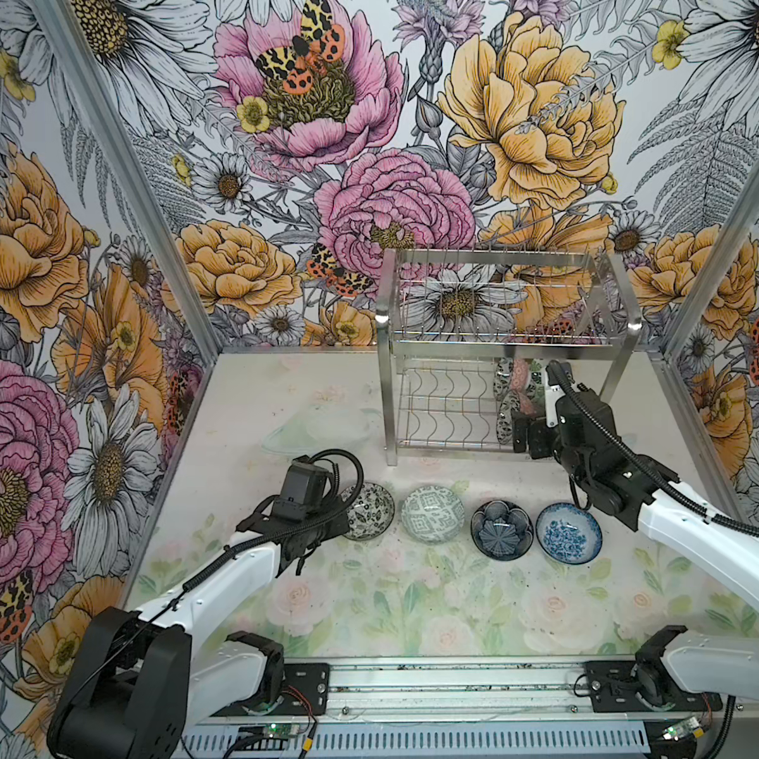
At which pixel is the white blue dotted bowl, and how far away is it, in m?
(568, 534), 0.910 m
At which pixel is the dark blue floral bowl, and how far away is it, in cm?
(500, 530), 91.1 cm
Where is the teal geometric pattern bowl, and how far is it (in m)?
(432, 514), 0.932 m
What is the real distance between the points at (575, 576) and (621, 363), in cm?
39.6
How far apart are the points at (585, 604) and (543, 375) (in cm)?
43.4
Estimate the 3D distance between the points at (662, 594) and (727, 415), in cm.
45.1
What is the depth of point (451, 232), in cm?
102.2
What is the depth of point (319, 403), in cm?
112.1
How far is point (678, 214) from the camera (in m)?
1.002
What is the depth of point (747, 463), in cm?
100.5
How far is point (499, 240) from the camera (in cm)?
103.3
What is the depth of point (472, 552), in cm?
89.6
